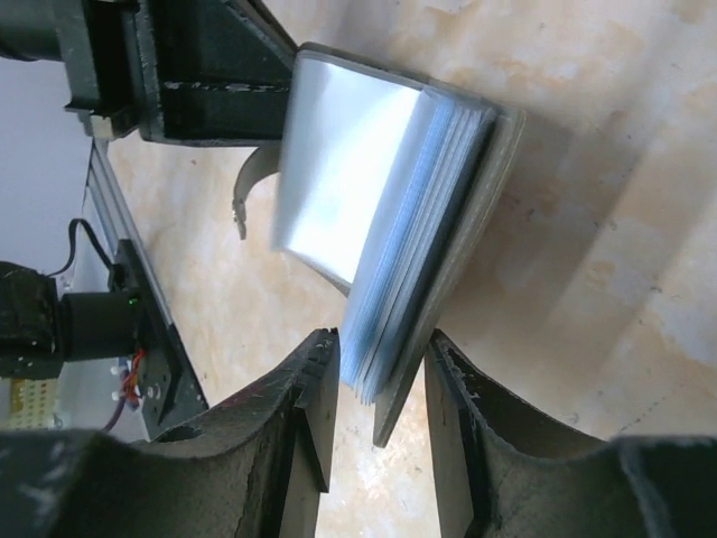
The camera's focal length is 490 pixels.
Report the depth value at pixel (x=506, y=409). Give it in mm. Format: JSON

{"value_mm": 83}

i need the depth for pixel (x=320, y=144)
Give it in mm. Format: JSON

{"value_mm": 188}

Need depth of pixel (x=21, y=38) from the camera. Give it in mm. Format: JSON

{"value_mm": 185}

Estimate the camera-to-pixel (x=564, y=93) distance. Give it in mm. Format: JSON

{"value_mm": 149}

